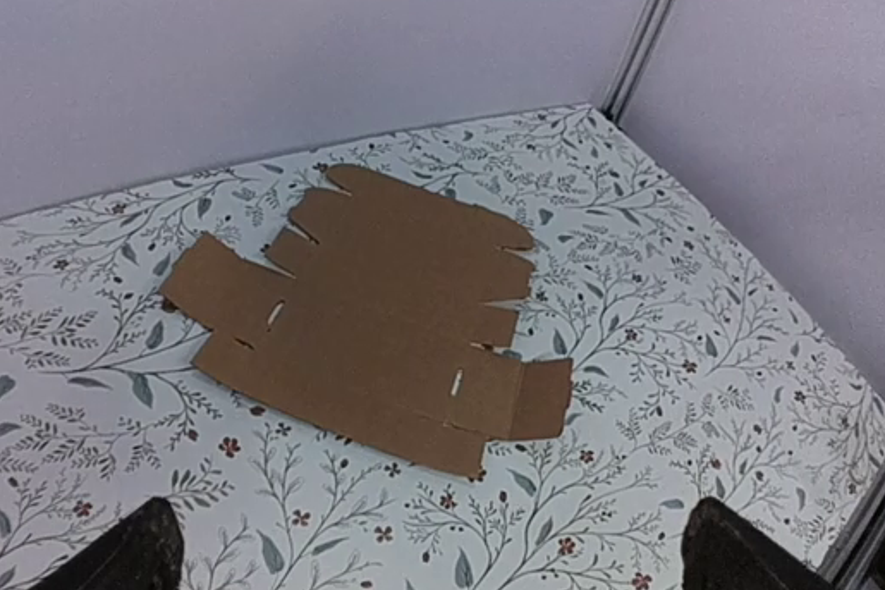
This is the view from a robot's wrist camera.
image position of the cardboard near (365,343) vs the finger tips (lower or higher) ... Higher.
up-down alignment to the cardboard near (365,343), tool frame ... Down by 21 cm.
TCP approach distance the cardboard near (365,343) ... 37 cm.
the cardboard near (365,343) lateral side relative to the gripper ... Left.
